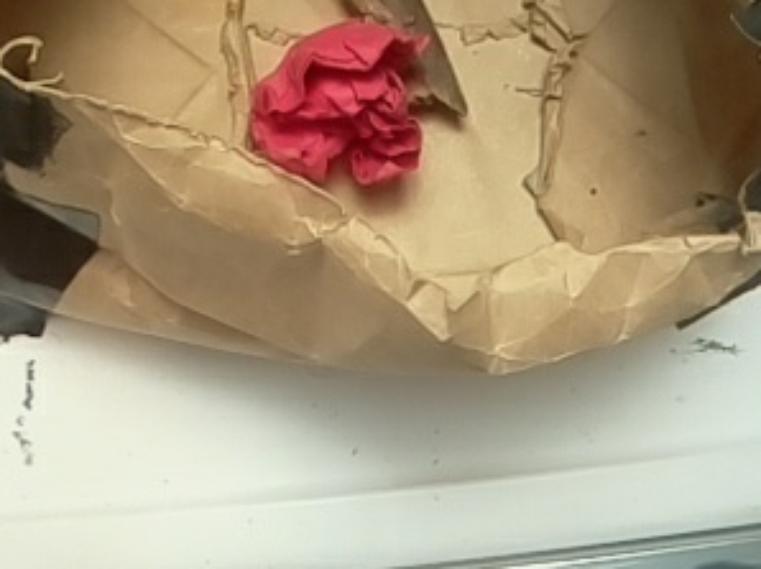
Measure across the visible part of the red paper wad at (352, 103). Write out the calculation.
Real size ~ 5.1 cm
Endpoints: (255, 92), (415, 110)
Apparent size = sqrt((415 - 255)**2 + (110 - 92)**2) = 161 px
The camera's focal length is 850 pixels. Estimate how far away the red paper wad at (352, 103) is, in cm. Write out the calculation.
Distance from the camera = focal length * real size / apparent size = 850 * 5.1 / 161 = 26.9 cm
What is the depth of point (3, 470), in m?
0.293
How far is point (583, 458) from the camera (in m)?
0.287
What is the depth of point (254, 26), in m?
0.302
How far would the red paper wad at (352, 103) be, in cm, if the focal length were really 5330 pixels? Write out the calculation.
Distance from the camera = focal length * real size / apparent size = 5330 * 5.1 / 161 = 168.8 cm
